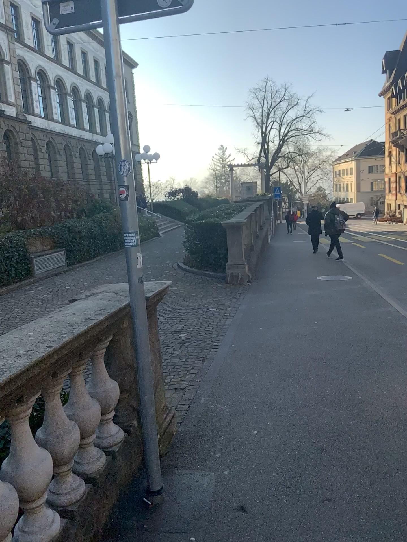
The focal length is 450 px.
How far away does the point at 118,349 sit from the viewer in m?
2.85

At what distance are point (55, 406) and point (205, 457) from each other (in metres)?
1.24

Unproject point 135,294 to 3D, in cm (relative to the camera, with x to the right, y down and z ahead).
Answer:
(-37, 16, 248)

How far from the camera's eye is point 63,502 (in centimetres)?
199

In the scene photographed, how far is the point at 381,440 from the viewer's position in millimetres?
2934

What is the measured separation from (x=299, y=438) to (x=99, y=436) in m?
1.31

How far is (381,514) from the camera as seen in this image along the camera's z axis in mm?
2240

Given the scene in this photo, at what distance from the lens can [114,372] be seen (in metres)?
2.86

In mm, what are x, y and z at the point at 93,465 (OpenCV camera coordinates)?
(-534, 981, 2199)

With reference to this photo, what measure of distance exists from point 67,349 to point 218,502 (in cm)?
122

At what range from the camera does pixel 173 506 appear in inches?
92.0

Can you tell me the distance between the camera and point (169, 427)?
311 centimetres

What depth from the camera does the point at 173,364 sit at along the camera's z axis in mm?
4645

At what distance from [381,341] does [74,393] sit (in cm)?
380

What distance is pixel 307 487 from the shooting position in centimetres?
247

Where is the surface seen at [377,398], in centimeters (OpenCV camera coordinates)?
(139, 106, 357)

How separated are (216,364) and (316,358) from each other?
39.4 inches
